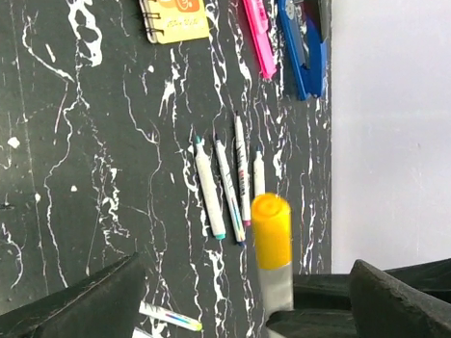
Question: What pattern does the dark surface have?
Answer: It has white, marble-like veins and specks.

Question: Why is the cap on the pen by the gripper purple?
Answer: It isn't purple; it's yellow-orange.

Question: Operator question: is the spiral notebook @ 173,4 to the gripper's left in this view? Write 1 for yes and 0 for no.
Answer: 1

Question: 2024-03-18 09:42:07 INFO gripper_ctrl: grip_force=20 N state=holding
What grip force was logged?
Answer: The logged grip force was 20 N.

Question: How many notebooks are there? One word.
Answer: One

